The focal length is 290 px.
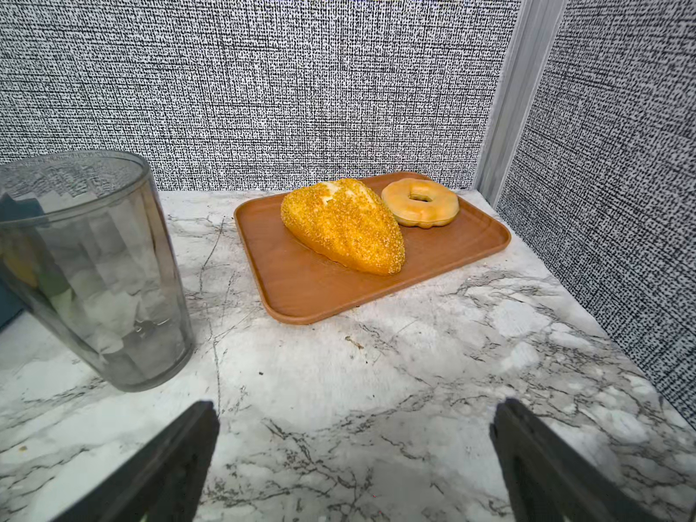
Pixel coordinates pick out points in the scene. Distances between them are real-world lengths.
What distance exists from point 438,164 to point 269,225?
0.27m

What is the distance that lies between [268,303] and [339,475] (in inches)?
5.63

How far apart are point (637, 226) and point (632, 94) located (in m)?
0.12

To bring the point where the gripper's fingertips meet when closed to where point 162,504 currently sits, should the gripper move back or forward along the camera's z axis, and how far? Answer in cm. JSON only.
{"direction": "back", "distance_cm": 1.7}

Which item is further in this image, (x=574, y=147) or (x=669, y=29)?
(x=574, y=147)

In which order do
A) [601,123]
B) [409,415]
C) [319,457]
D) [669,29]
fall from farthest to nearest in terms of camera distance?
[601,123] → [669,29] → [409,415] → [319,457]

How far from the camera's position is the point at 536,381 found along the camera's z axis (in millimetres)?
226

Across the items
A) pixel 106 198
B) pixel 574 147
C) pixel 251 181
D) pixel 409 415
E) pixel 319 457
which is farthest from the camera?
pixel 251 181

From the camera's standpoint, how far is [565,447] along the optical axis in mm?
71

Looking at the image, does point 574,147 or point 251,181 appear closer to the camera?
point 574,147

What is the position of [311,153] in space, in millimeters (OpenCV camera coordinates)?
(-54, -150, 436)

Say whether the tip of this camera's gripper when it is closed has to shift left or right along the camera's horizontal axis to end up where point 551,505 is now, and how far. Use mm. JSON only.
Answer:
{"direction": "right", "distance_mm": 50}

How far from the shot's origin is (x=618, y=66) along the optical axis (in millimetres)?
293

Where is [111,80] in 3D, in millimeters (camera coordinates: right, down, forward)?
(-306, -218, 379)

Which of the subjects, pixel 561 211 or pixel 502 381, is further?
pixel 561 211

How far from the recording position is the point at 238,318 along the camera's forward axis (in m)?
0.27

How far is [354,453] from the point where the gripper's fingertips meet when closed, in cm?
11.3

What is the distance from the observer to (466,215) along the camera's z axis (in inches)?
16.17

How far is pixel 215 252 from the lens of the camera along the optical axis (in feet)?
1.14

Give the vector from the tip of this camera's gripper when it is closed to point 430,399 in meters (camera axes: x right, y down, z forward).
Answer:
(0.058, 0.047, 0.119)

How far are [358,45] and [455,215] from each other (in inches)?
9.30

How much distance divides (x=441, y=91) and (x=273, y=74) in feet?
0.74

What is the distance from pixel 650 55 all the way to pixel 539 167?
15.0cm

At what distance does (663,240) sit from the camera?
0.855ft

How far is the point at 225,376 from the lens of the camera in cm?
22.5

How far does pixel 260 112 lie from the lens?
40.3cm

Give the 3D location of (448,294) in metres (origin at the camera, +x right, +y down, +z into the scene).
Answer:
(0.103, 0.032, 0.296)
